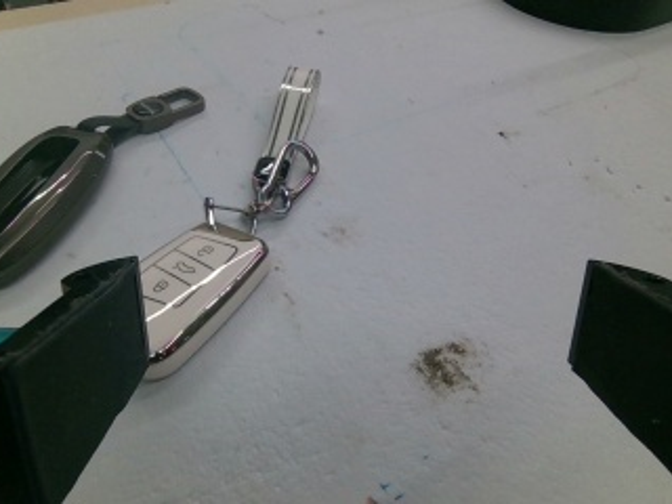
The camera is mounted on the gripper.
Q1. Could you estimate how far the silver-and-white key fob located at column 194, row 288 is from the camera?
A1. 0.160 m

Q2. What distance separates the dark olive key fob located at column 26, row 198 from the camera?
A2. 0.177 m

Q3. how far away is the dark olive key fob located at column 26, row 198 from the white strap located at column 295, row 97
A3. 0.133 m

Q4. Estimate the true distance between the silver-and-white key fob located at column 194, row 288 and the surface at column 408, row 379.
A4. 0.083 m

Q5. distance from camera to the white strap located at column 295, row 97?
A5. 0.236 m

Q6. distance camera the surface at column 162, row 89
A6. 0.265 m

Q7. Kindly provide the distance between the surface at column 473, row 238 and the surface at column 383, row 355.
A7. 0.077 m

